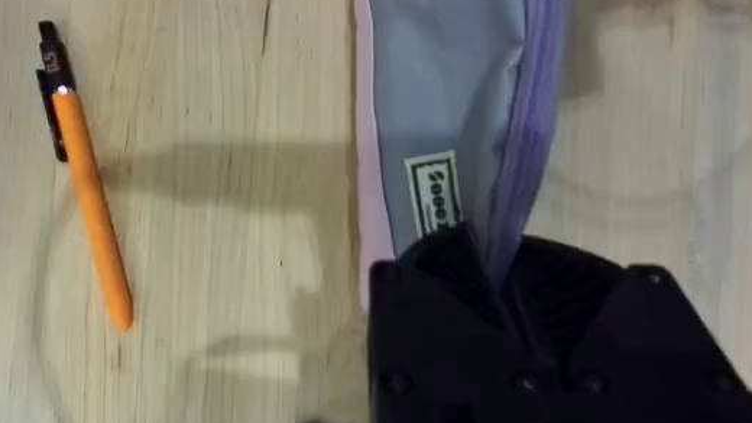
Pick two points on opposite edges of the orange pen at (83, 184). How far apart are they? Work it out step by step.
True size ≈ 14.6 cm
Edges: (40, 24), (122, 330)
Size in the image = √((122 - 40)² + (330 - 24)²) = 317 px
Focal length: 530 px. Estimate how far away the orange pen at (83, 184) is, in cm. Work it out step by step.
Distance = focal length × true size / size in the image = 530 × 14.6 / 317 = 24.4 cm
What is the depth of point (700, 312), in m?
0.28
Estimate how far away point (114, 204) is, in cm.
25.0
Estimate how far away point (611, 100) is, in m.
0.28
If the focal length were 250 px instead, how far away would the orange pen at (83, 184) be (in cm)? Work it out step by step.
Distance = focal length × true size / size in the image = 250 × 14.6 / 317 = 11.5 cm
